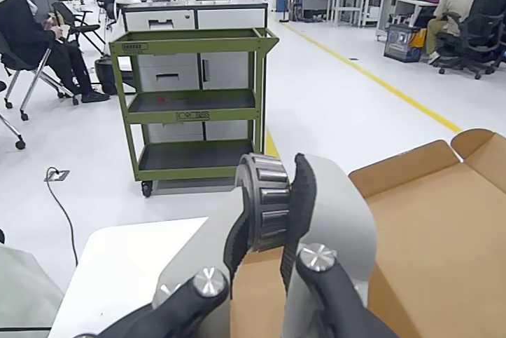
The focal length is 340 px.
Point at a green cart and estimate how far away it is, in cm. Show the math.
Location: (204, 158)
Edges: (191, 29), (218, 178)
Span in the image = √((218 − 191)² + (178 − 29)²) = 151 px
Actual span ≈ 70.8 cm
Depth = focal length × actual span ÷ span in the image = 340 × 70.8 ÷ 151 = 159.4 cm
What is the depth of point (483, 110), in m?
2.616
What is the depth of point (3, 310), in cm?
56.9
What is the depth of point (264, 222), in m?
0.118
